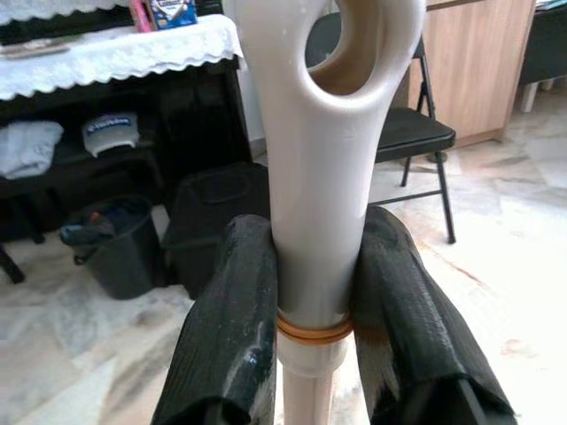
I want to know how far the spot at (x=84, y=42) is from the camera. In cm, please.
107.2
Find the distance between the spot at (x=14, y=359) and the spot at (x=360, y=288). In cm, please.
127.0
the camera and the spot at (x=360, y=288) more than 4cm apart? Yes or no?
yes
Which one is farther, camera-wise: the spot at (x=190, y=72) or the spot at (x=479, y=308)?
spot at (x=190, y=72)
